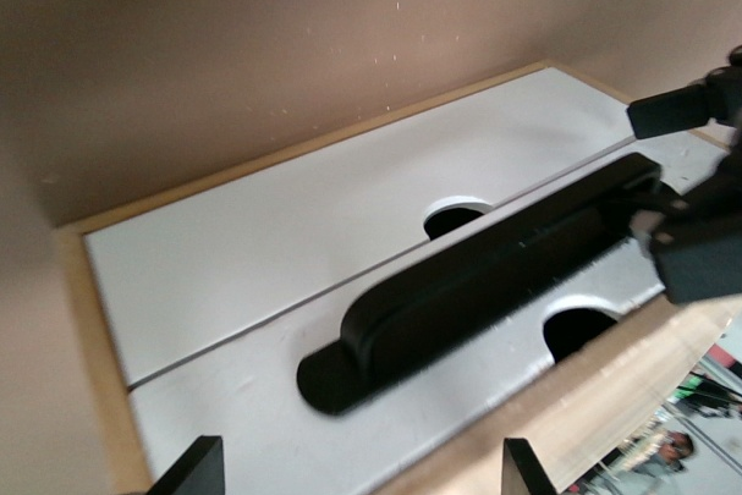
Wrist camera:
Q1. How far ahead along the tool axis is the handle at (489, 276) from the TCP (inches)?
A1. 1.7 inches

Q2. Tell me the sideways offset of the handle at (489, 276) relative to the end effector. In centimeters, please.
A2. Right by 5.1 centimeters

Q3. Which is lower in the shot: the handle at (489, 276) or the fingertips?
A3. The fingertips

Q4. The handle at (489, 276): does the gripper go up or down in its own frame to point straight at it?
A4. Up

